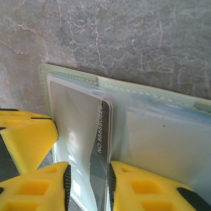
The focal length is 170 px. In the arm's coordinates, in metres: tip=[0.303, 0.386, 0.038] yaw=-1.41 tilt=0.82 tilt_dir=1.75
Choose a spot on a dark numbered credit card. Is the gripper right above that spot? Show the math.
Dark numbered credit card: pixel (104, 132)
Where the gripper would land: (99, 161)
Error right in the image ≈ 0.001 m
Error up in the image ≈ 0.019 m
Image right, in the arm's axes = (cos(yaw), sin(yaw)) = (cos(-1.41), sin(-1.41)) = (0.160, -0.987)
Image up, in the arm's axes = (-sin(yaw), cos(yaw)) = (0.987, 0.160)
Move = error right * image right + error up * image up = 0.001 * (0.160, -0.987) + 0.019 * (0.987, 0.160) = (0.019, 0.002) m
Goal = tip + move = (0.303, 0.386) + (0.019, 0.002) = (0.322, 0.388) m
Length of the move = sqrt(0.019^2 + 0.002^2) = 0.019 m
Lined up (within 0.02 m)? 0.019 < 0.02, so yes
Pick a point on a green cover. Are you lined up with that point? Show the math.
Green cover: pixel (153, 93)
Where the gripper would land: (99, 161)
Error right in the image ≈ 0.021 m
Error up in the image ≈ 0.046 m
Image right, in the arm's axes = (cos(yaw), sin(yaw)) = (cos(-1.41), sin(-1.41)) = (0.160, -0.987)
Image up, in the arm's axes = (-sin(yaw), cos(yaw)) = (0.987, 0.160)
Move = error right * image right + error up * image up = 0.021 * (0.160, -0.987) + 0.046 * (0.987, 0.160) = (0.049, -0.013) m
Goal = tip + move = (0.303, 0.386) + (0.049, -0.013) = (0.352, 0.373) m
Length of the move = sqrt(0.049^2 + (-0.013)^2) = 0.051 m
Lined up (within 0.02 m)? 0.051 >= 0.02, so no
